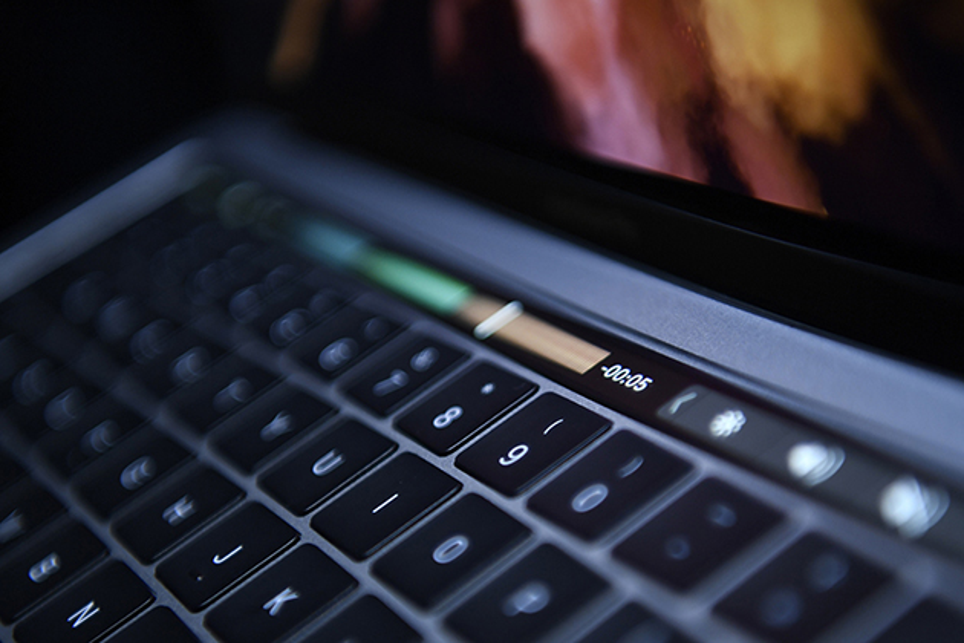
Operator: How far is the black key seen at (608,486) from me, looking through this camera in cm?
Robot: It's about 15 cm away.
